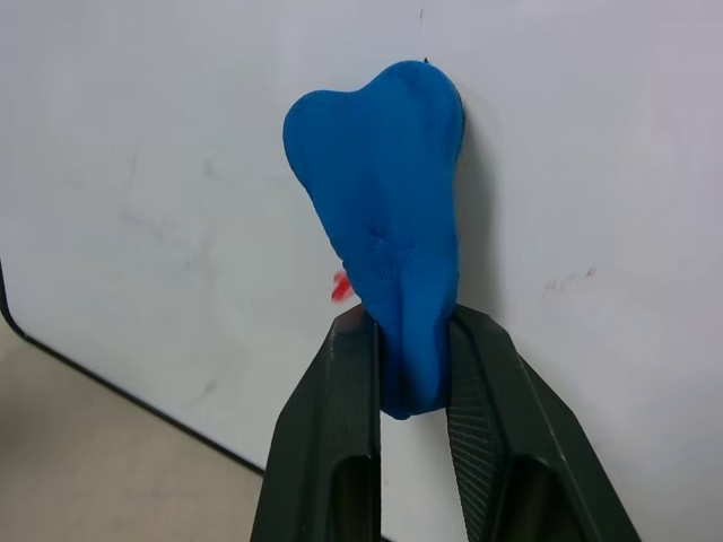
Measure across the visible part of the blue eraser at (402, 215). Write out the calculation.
True size ≈ 5.4 cm
Edges: (360, 89), (448, 349)
Apparent size = √((448 − 360)² + (349 − 89)²) = 274 px
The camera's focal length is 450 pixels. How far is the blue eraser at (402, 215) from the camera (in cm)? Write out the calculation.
Distance from the camera = focal length × true size ÷ apparent size = 450 × 5.4 ÷ 274 = 8.9 cm
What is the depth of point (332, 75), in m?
0.103
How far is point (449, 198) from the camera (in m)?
0.086
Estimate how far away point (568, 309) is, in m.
0.099
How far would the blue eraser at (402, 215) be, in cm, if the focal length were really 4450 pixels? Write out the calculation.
Distance from the camera = focal length × true size ÷ apparent size = 4450 × 5.4 ÷ 274 = 87.7 cm
